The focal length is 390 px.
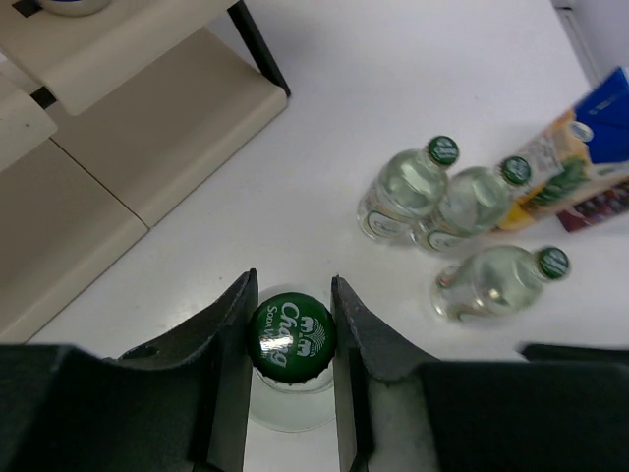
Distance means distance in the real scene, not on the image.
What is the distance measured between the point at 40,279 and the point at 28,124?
219mm

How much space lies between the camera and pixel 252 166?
1.523 feet

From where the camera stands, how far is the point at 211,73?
1.529ft

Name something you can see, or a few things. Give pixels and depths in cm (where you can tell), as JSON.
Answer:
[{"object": "black frame leg", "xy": [260, 47], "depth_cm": 44.5}, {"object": "small clear bottle", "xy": [292, 337]}]

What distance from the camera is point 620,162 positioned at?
0.308 meters

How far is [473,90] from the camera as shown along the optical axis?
0.562 metres

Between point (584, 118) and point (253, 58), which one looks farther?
point (253, 58)

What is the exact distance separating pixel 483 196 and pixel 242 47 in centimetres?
37.2

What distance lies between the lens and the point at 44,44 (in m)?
0.215

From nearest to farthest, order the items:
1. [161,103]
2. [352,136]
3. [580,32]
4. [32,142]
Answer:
[32,142], [161,103], [352,136], [580,32]

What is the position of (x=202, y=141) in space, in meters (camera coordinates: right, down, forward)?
(-0.125, -0.111, 0.437)

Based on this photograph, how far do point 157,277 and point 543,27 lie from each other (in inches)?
27.96

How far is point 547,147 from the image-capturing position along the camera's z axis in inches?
14.09

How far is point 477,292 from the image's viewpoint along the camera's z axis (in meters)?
0.353

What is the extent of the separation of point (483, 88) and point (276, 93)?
1.038 feet

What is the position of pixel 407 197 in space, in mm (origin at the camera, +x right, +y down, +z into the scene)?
(87, -38, 355)

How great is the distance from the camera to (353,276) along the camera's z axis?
44.4cm

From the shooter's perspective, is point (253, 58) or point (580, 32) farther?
point (580, 32)
